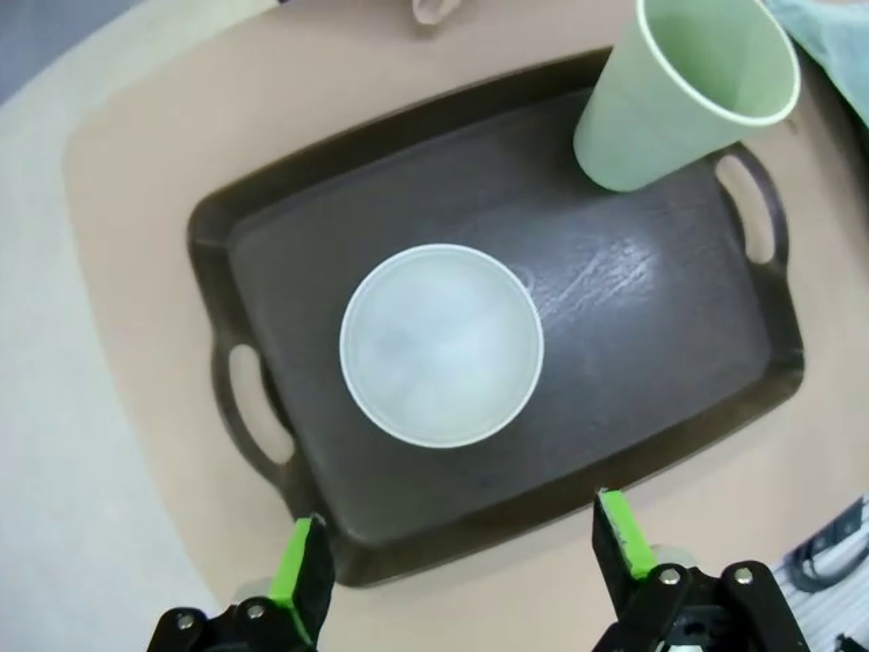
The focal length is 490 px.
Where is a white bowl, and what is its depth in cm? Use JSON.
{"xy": [441, 344], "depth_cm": 30.9}
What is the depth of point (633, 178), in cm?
29.7
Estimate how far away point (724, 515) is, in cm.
36.3
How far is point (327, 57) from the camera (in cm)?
31.4
